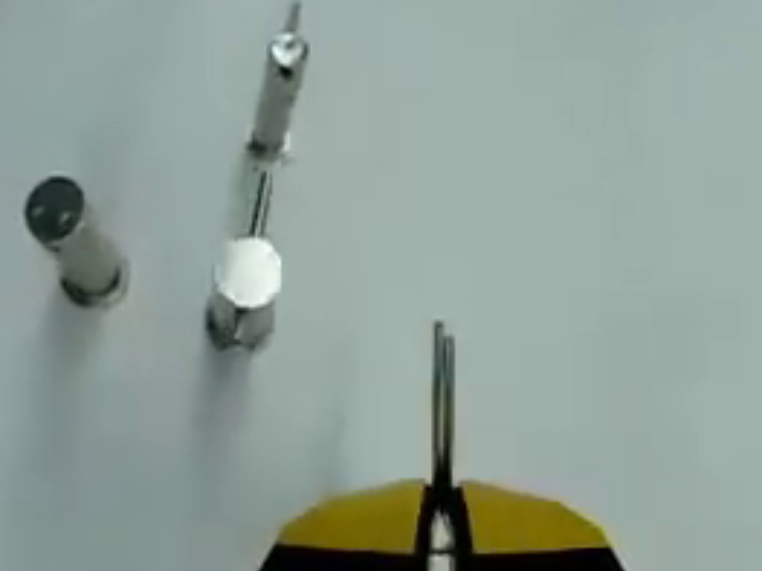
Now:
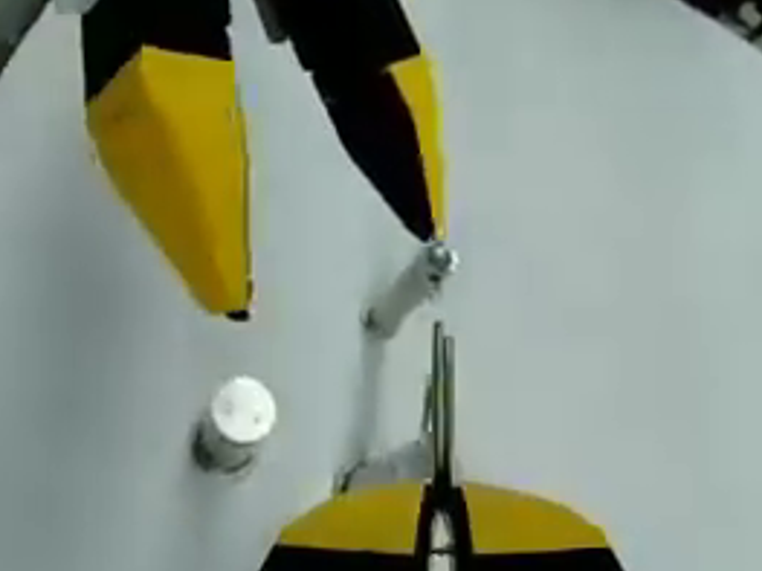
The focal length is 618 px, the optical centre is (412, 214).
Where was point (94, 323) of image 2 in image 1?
out of view
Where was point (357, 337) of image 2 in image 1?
[242, 166]
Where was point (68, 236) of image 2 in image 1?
out of view
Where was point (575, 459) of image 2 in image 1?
[503, 290]
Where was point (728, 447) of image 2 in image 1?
[702, 292]
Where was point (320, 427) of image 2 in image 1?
[203, 248]
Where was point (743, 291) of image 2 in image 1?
[723, 122]
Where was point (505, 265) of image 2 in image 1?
[426, 79]
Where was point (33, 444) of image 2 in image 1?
out of view
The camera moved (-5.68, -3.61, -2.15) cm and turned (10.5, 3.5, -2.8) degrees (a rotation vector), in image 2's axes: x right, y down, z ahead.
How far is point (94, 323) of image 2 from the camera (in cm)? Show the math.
Match in image 1: out of view, so can't triangulate
Estimated depth: about 21.7 cm
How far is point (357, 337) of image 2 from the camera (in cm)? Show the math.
Match in image 1: (242, 166)
Lens distortion: small
Without the rotation = (242, 166) rotated by (-10.5, -3.5, 2.8) degrees = (200, 270)
Shift in x = 200 - 357 = -157 px
Pixels from centre = 200 - 412 = -212 px
Depth = (focal length * move right - pixels from centre * move ahead) / shift = (618 * (-5.68) - (-212) * (-2.15)) / (-157) = (-3510.24 - 455.8) / (-157) = -3966.04 / (-157) = 25.3 cm
